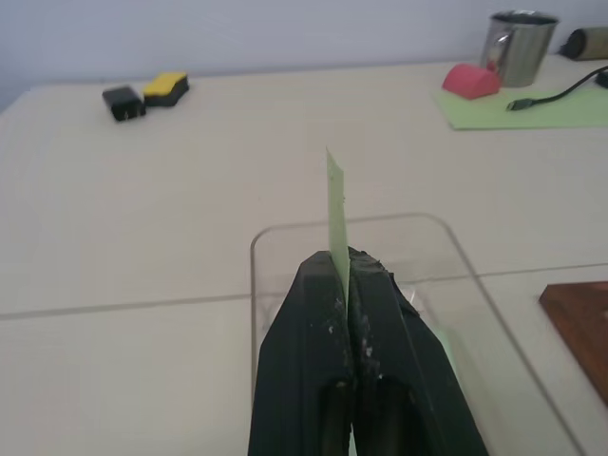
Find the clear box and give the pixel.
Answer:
(473, 284)

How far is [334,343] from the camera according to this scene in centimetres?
6.0

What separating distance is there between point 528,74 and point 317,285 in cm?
53.3

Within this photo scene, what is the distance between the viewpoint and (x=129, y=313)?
219mm

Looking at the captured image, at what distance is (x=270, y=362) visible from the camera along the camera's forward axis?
61mm

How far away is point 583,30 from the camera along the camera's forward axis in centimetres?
54.8

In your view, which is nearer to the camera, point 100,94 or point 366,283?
point 366,283

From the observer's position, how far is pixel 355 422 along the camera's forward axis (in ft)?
0.201

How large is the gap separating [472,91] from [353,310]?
1.540ft

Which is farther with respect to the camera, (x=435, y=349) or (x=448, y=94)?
(x=448, y=94)

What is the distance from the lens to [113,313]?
221mm

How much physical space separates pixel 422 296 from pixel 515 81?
399 mm

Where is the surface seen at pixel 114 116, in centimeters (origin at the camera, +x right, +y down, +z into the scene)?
(-21.6, -12.9, 42.6)

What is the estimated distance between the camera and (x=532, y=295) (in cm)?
21.8

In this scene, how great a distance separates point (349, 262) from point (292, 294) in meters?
0.014

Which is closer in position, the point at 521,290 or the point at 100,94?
the point at 521,290

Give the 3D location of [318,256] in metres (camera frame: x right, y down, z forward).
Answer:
(0.003, 0.006, 0.084)

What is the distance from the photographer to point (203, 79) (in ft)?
1.697
